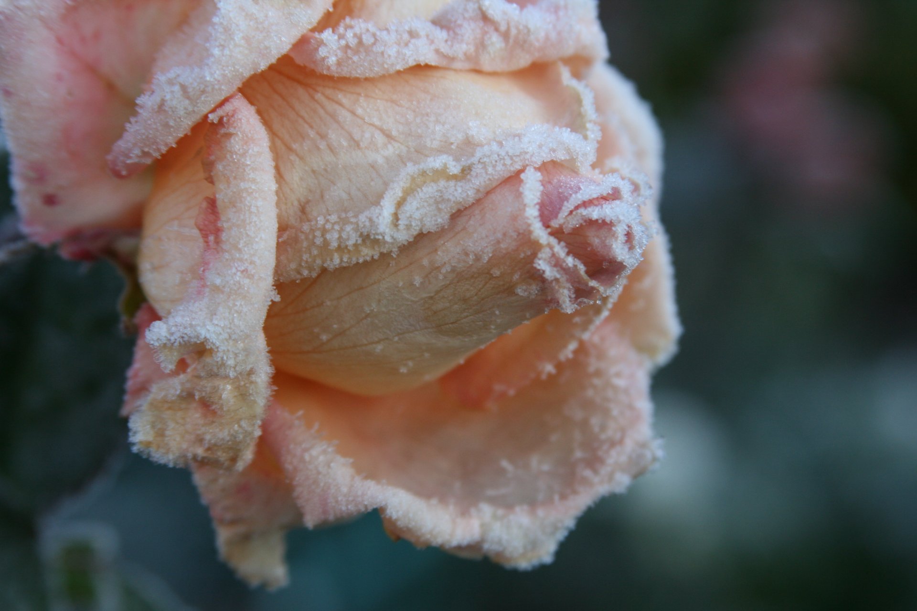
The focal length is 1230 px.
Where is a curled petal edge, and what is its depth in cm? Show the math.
Position in the image: (220, 311)
Edge pixels: (193, 460), (253, 108)
Span in pixels = sqrt((253 - 193)^2 + (460 - 108)^2) = 357 px
Physical span: about 3.9 cm
Distance from the camera = focal length * physical span / span in pixels = 1230 * 3.9 / 357 = 13.4 cm
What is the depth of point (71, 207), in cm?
15.7
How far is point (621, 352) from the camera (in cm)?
17.2
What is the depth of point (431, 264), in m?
0.138
